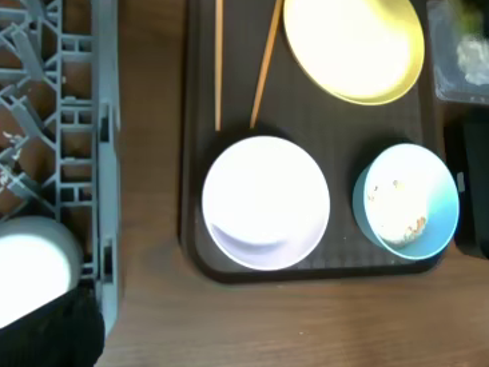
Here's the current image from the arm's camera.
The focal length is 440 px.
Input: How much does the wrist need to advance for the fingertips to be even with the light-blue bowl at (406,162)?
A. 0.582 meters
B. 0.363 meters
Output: B
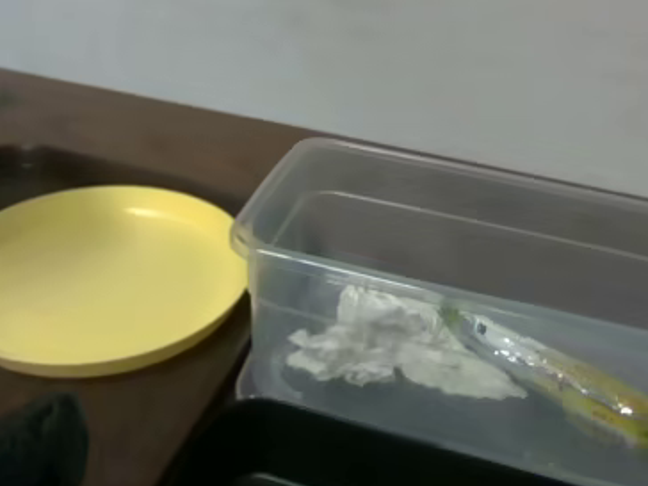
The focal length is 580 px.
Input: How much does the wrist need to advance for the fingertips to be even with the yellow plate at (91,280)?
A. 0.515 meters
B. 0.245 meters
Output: B
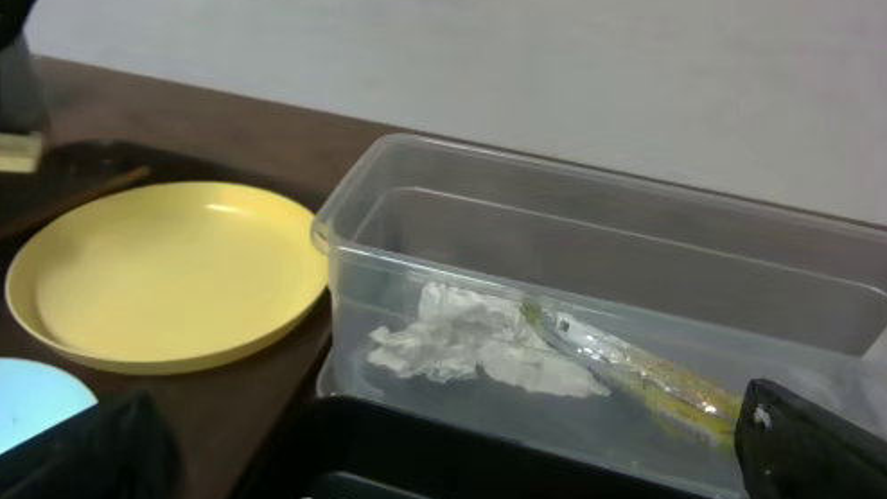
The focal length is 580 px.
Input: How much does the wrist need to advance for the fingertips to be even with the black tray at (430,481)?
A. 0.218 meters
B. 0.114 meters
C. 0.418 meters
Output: B
